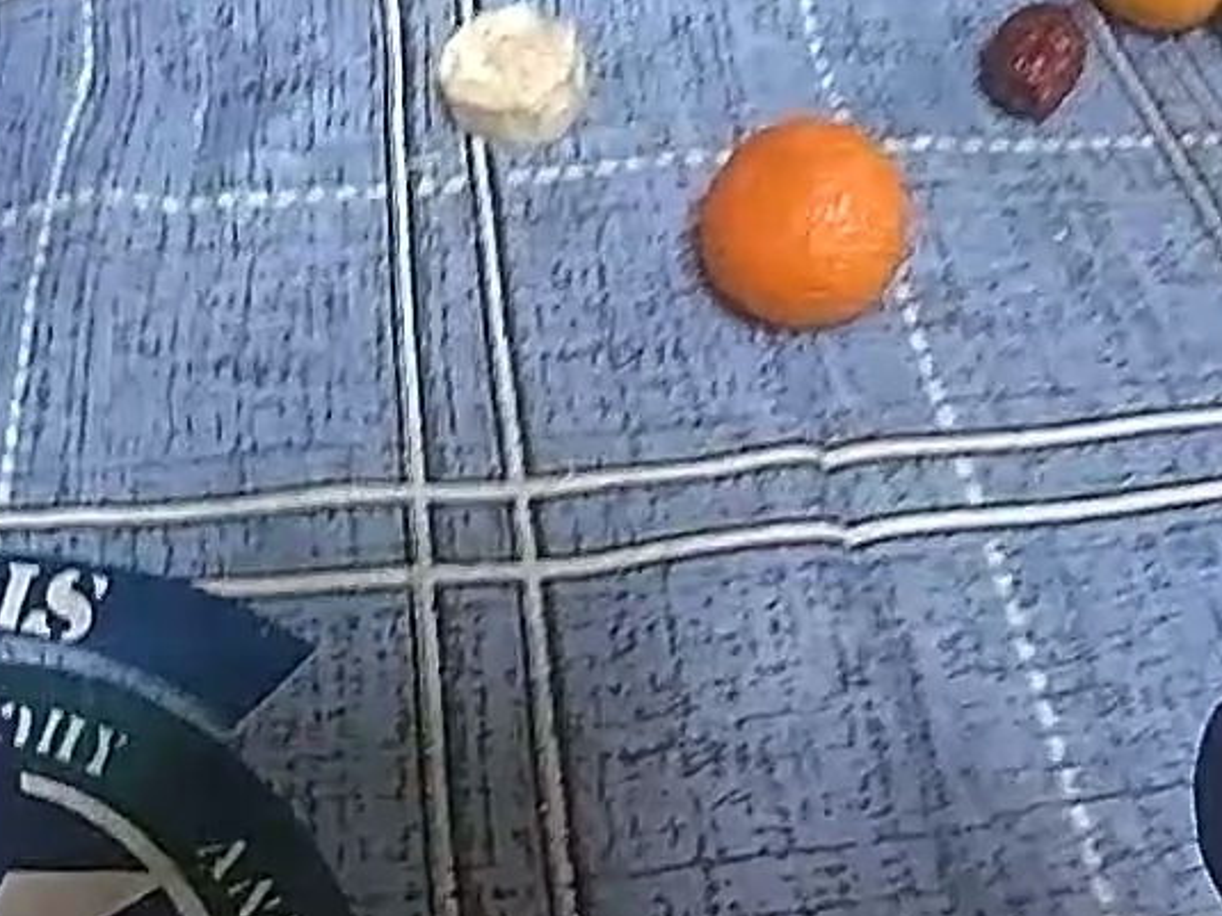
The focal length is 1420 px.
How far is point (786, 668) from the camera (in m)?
0.195
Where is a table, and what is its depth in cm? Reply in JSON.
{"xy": [1083, 567], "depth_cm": 20.7}
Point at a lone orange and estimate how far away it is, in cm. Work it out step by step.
Location: (802, 225)
Endpoints: (746, 320), (865, 134)
Apparent size = √((865 - 746)² + (320 - 134)²) = 221 px
Real size ≈ 3.7 cm
Distance from the camera = focal length × real size / apparent size = 1420 × 3.7 / 221 = 23.8 cm
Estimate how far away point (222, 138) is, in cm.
26.9
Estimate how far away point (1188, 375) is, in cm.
23.3
